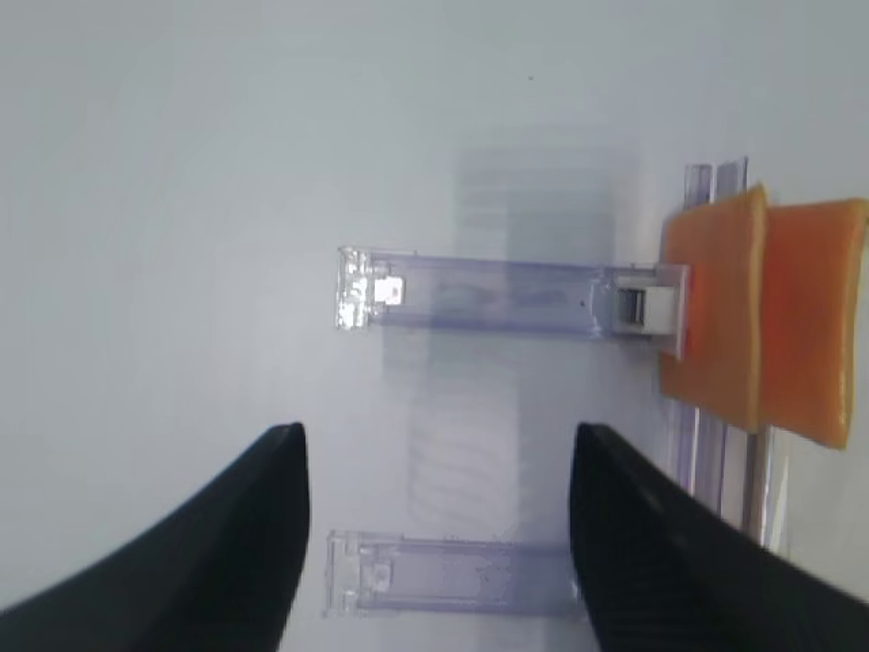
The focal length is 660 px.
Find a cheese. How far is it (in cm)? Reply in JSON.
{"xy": [742, 311], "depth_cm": 23.2}
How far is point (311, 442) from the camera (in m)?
0.325
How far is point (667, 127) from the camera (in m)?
0.319
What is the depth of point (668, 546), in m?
0.078
